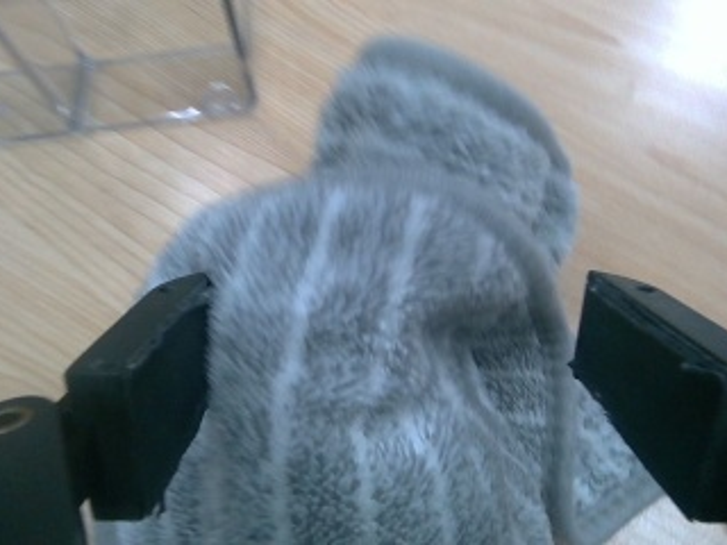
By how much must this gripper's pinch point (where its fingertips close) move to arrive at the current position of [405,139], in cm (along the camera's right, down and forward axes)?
(0.8, -5.3, 6.0)

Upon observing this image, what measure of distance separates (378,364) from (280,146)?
13.5 centimetres

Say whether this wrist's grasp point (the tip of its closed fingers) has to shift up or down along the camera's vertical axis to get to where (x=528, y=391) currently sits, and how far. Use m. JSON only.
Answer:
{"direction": "down", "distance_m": 0.025}

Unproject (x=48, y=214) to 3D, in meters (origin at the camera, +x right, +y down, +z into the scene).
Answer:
(-0.128, -0.024, 0.197)

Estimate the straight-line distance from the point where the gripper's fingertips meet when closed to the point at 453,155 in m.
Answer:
0.078

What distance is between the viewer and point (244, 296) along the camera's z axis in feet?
0.339

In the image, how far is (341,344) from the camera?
4.11 inches

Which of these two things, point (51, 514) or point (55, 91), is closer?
point (51, 514)

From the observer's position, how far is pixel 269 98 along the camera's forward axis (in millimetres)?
222

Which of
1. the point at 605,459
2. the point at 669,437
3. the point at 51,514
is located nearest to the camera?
the point at 51,514

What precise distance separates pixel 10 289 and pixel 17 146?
0.229ft

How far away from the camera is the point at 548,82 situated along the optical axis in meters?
0.225

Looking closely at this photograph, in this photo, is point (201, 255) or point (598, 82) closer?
point (201, 255)

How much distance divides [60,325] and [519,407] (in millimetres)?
160

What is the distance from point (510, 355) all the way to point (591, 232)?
0.286 ft

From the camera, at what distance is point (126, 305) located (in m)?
0.181

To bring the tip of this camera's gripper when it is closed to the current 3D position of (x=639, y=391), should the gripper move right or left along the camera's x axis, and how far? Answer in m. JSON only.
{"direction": "right", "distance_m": 0.037}

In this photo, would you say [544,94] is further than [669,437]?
Yes

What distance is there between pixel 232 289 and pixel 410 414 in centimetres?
4.5

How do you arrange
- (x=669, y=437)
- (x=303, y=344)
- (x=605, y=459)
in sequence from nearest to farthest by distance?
(x=669, y=437), (x=303, y=344), (x=605, y=459)

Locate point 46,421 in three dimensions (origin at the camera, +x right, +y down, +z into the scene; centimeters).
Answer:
(-4.0, 1.9, 6.2)

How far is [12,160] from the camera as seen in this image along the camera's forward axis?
0.209m

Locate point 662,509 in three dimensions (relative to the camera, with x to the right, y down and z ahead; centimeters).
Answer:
(8.9, 7.1, 14.8)

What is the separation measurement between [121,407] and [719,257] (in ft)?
0.689

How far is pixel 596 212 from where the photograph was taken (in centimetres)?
19.7

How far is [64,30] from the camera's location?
0.789ft

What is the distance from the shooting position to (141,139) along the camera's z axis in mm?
212
